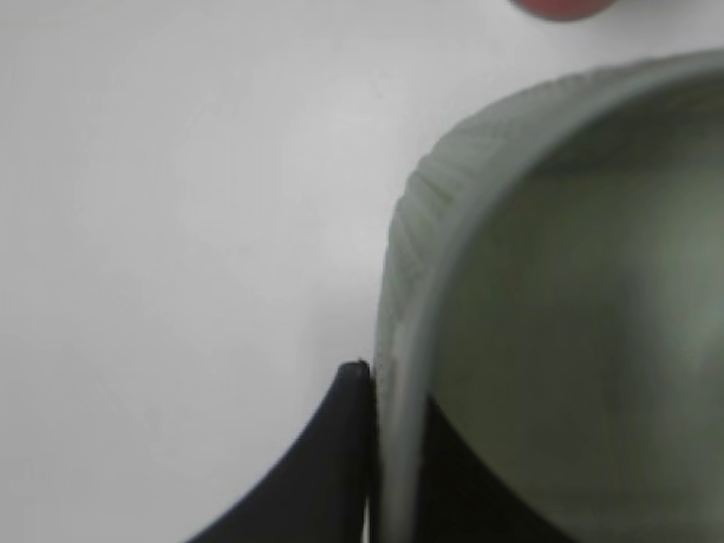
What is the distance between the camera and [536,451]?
0.169 metres

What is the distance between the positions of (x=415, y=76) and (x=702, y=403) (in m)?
0.152

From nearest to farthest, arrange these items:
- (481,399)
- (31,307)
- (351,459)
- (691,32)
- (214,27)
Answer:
(351,459) < (481,399) < (691,32) < (214,27) < (31,307)

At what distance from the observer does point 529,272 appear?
0.554 ft

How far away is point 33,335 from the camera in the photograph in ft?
0.863

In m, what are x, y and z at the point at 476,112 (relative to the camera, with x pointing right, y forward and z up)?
(0.045, 0.226, 0.062)

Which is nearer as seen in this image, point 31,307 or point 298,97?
point 298,97

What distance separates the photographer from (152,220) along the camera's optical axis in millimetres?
250

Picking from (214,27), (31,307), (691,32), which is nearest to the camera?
(691,32)

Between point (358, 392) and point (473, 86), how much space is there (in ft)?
0.526

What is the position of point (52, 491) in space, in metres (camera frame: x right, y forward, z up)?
(-0.140, 0.268, -0.099)

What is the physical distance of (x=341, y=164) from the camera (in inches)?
9.28

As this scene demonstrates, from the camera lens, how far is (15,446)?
269 mm

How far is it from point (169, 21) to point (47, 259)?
116mm

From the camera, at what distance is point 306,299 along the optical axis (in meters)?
0.243

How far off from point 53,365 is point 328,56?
7.13 inches

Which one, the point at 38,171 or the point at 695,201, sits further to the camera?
the point at 38,171

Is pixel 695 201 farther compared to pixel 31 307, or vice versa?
pixel 31 307

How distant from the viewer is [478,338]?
0.542ft

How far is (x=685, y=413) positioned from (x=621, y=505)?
0.110 ft

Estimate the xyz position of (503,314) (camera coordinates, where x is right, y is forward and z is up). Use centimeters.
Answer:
(4.1, 16.7, -1.2)

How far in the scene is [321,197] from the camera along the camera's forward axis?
9.38 inches

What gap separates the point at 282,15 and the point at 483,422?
0.175 metres
